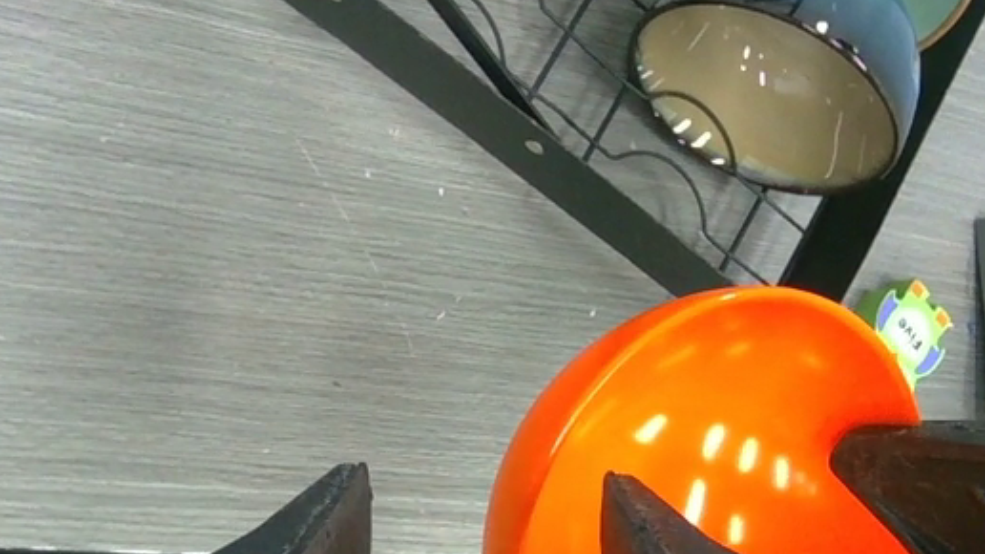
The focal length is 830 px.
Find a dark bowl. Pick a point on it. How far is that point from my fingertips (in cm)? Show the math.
Where the fingertips would meet: pixel (480, 496), depth ~ 14.9 cm
Dark bowl: pixel (789, 8), depth ~ 29.5 cm
Forward = object depth - fingertip depth = 29.5 - 14.9 = 14.6 cm
Right of the fingertips ~ 10.9 cm
Down from the fingertips ~ -15.8 cm
Total distance = sqrt(forward**2 + right**2 + down**2) = sqrt(14.6**2 + 10.9**2 + (-15.8)**2) = 24.1 cm
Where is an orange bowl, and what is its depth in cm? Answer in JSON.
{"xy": [711, 400], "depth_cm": 19.7}
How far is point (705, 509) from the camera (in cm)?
20.6
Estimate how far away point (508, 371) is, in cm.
39.7
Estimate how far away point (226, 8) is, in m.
0.34
